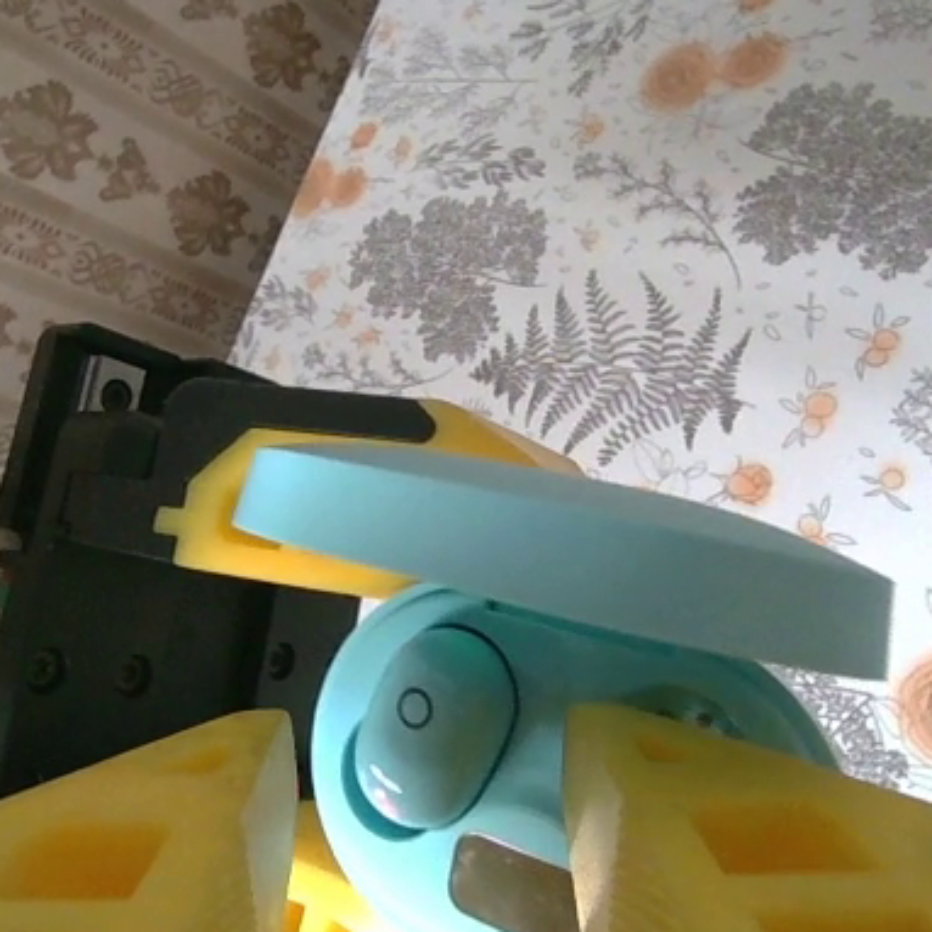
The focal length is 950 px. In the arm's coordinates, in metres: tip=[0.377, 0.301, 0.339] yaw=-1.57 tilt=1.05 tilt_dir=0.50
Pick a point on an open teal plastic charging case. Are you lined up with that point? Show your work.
Open teal plastic charging case: at (558, 548)
Where the gripper would land if lowered vertically: (472, 753)
Gap right in the picture ≈ 0.024 m
Gap up in the picture ≈ 0.014 m
Picture right, in the arm's axes = (cos(yaw), sin(yaw)) = (cos(-1.57), sin(-1.57)) = (0.001, -1.000)
Picture up, in the arm's axes = (-sin(yaw), cos(yaw)) = (1.000, 0.001)
Move = gap right · picture right + gap up · picture up = 0.024 · (0.001, -1.000) + 0.014 · (1.000, 0.001) = (0.014, -0.024) m
Target = tip + move = (0.377, 0.301) + (0.014, -0.024) = (0.391, 0.277) m
Length of the move = √(0.014² + (-0.024)²) = 0.028 m
Lined up (within 0.02 m)? 0.028 ≥ 0.02, so no
